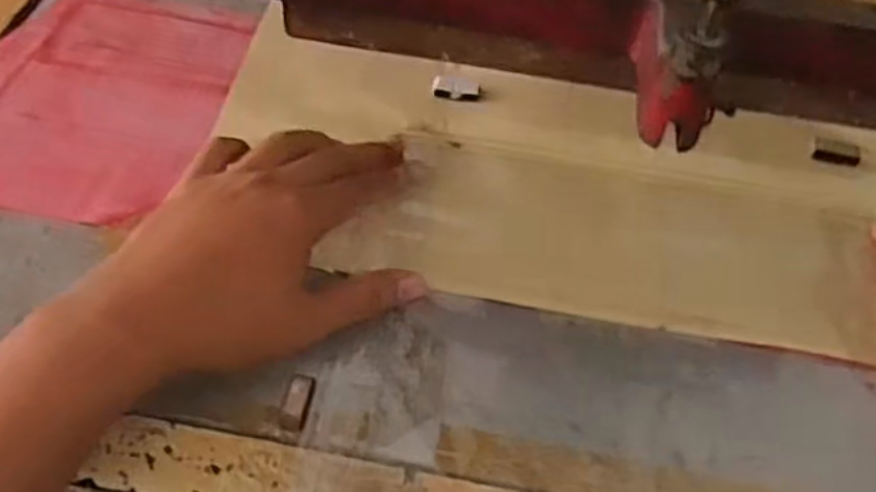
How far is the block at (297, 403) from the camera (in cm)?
37.4
